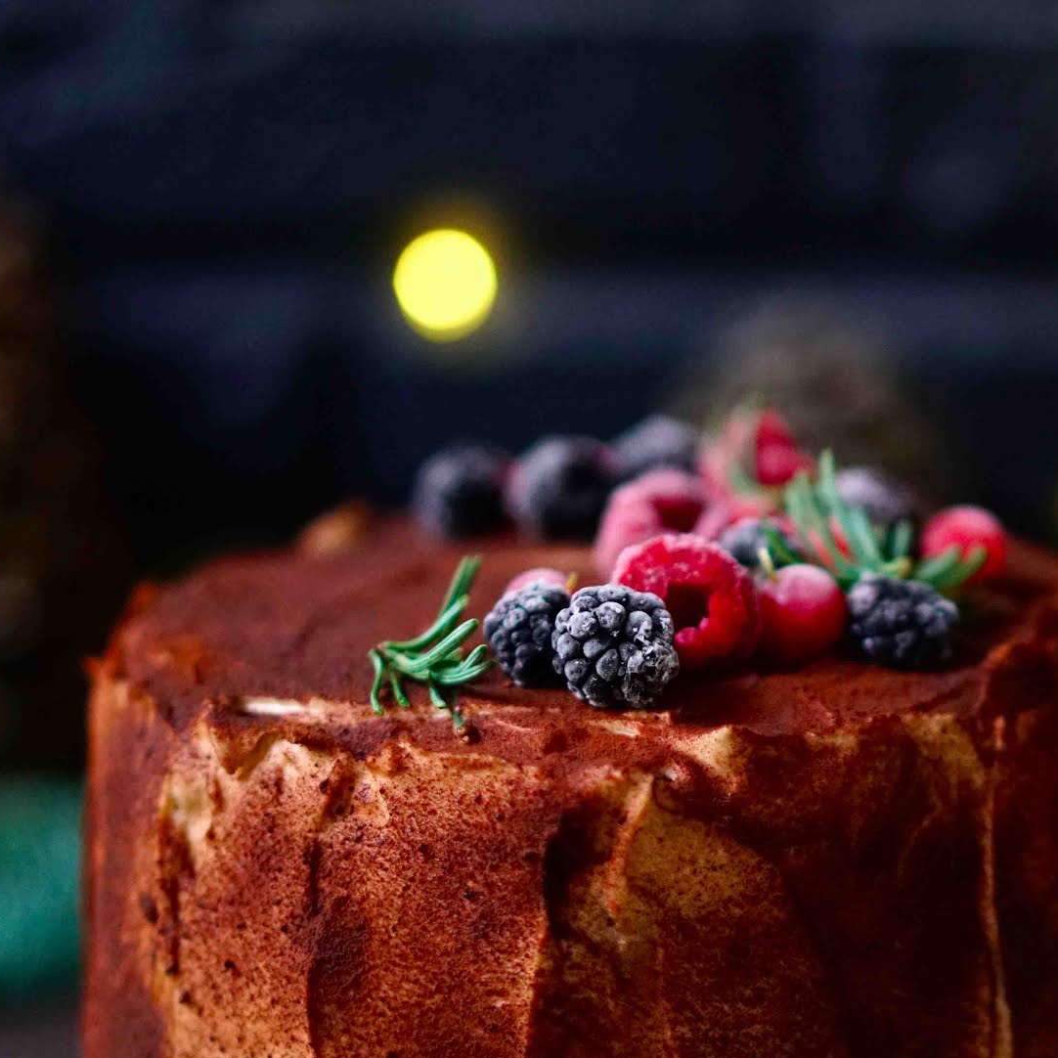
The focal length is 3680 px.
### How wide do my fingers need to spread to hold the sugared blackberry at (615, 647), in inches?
0.8 in

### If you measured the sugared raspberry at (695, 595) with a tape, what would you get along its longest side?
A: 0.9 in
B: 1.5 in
A

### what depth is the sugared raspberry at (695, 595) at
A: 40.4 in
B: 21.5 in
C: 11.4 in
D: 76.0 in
B

